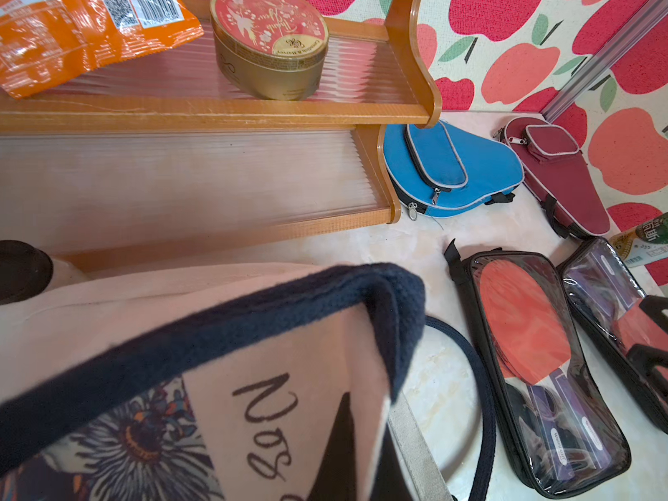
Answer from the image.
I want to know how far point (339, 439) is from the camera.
I'd estimate 73 mm.
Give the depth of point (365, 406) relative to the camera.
83 mm or so.
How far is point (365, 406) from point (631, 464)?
470 mm
